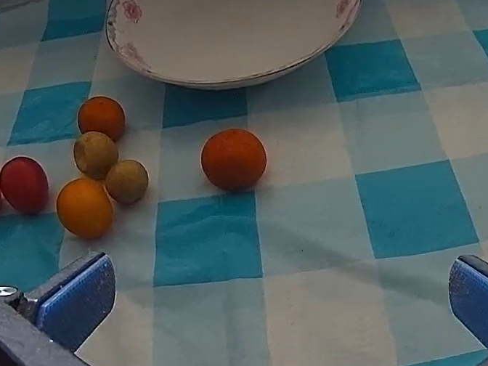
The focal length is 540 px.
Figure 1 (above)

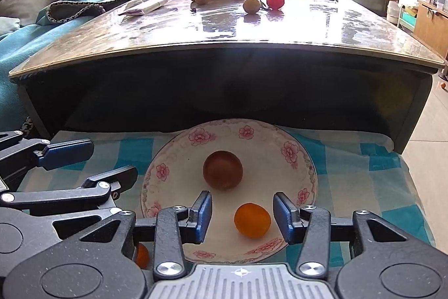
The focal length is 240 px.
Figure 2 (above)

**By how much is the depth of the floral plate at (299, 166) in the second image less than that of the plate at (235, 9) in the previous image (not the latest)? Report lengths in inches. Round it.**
6 inches

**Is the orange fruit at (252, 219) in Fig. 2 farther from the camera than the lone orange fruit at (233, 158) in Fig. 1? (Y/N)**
N

